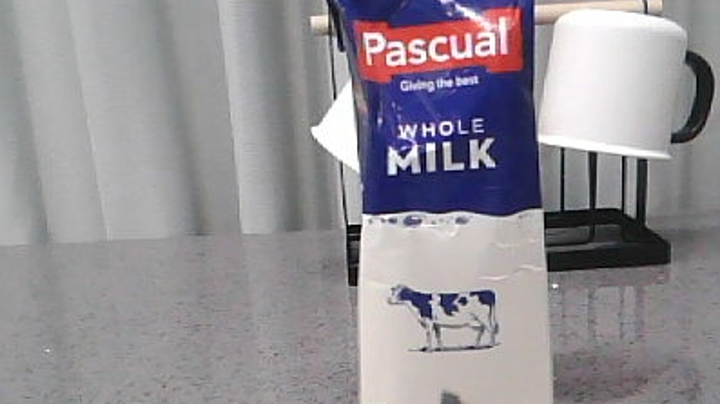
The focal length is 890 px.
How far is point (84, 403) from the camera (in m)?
0.45
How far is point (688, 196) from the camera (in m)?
0.81
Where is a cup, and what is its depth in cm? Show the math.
Location: (615, 62)
Edges: (618, 152), (640, 15)
Span in the image = √((640 − 618)² + (152 − 15)²) = 139 px
Real span ≈ 8.6 cm
Depth = focal length × real span ÷ span in the image = 890 × 8.6 ÷ 139 = 55.1 cm
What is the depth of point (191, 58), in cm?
76.1
